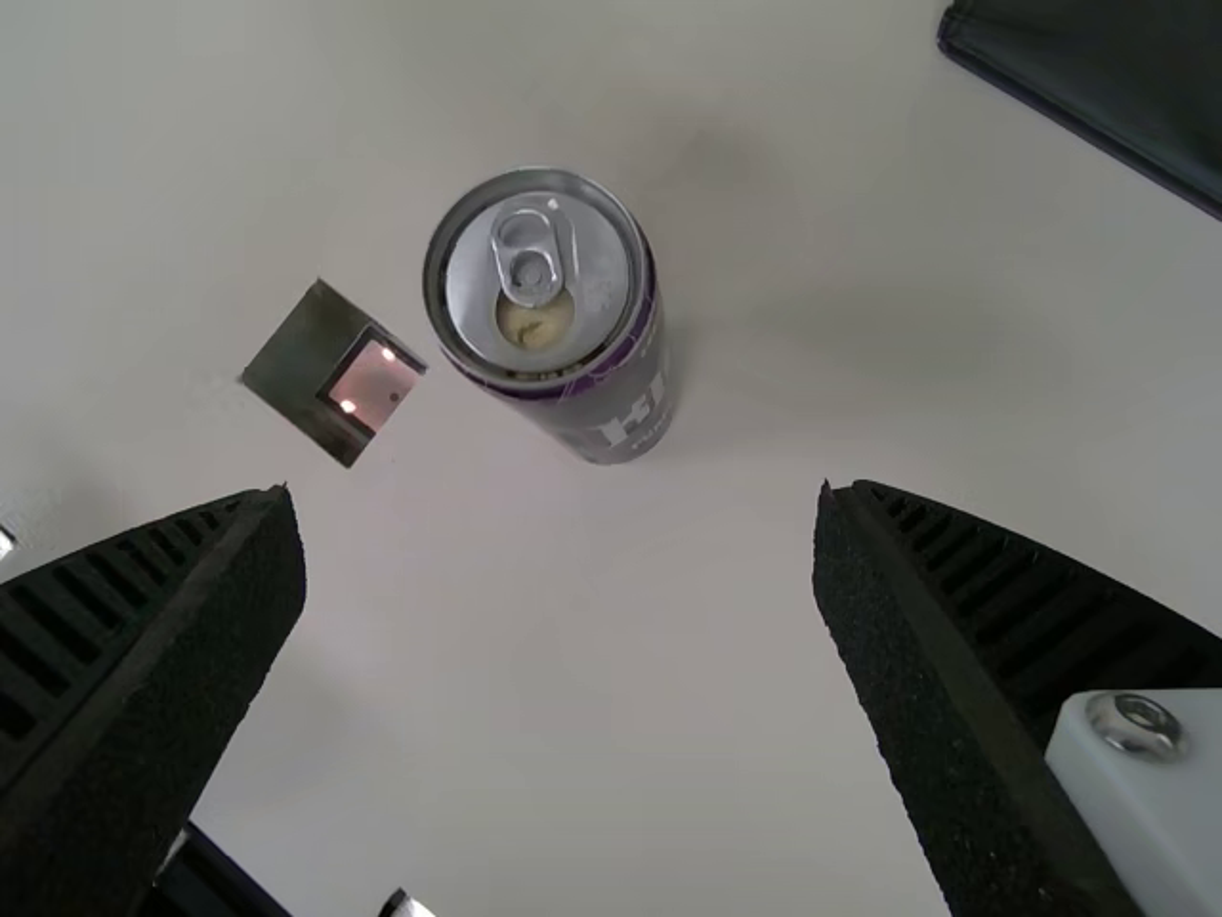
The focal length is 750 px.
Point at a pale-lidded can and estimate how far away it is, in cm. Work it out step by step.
Location: (541, 276)
Endpoints: (503, 397), (631, 214)
Apparent size = √((631 - 503)² + (397 - 214)²) = 223 px
True size ≈ 5.2 cm
Depth = focal length · true size / apparent size = 750 · 5.2 / 223 = 17.5 cm
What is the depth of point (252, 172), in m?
0.353
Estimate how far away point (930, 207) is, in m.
0.319
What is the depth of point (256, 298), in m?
0.346
